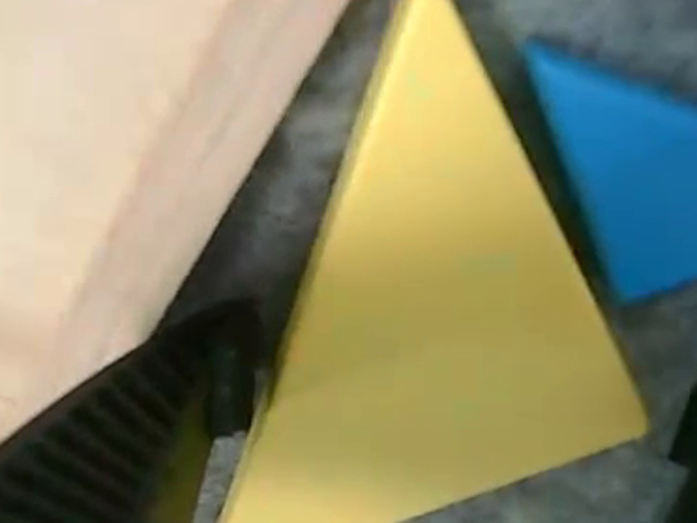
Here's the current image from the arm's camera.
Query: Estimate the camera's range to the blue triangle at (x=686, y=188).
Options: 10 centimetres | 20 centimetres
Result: 10 centimetres
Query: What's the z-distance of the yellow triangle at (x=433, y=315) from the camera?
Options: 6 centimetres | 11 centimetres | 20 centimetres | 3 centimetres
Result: 11 centimetres
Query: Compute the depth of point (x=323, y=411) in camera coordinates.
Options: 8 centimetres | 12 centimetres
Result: 12 centimetres
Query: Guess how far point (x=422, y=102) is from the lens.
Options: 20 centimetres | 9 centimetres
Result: 9 centimetres
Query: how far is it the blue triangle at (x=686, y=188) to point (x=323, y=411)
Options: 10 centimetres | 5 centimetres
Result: 5 centimetres
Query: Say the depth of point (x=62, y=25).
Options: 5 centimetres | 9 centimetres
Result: 9 centimetres
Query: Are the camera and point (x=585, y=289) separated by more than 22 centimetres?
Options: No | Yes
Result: No
